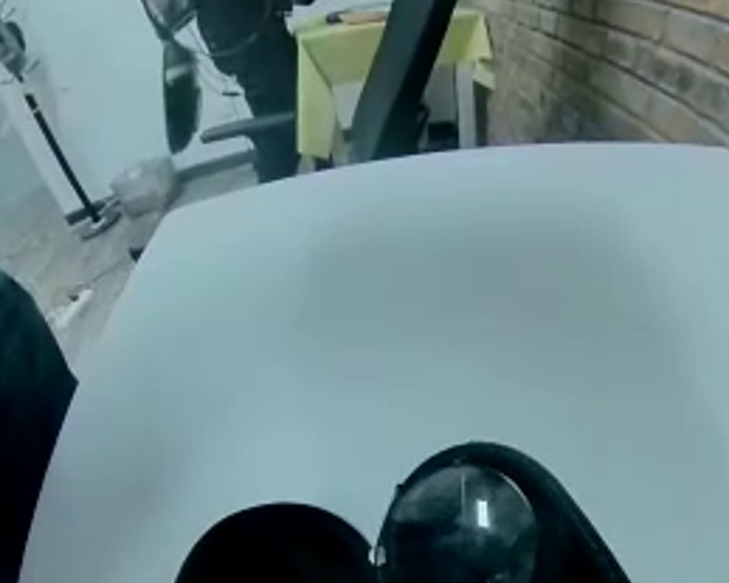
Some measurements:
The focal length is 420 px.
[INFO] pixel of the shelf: Not found
[INFO] the white table at x=502, y=319 observed depth: 222 millimetres
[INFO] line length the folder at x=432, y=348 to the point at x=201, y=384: No folder visible
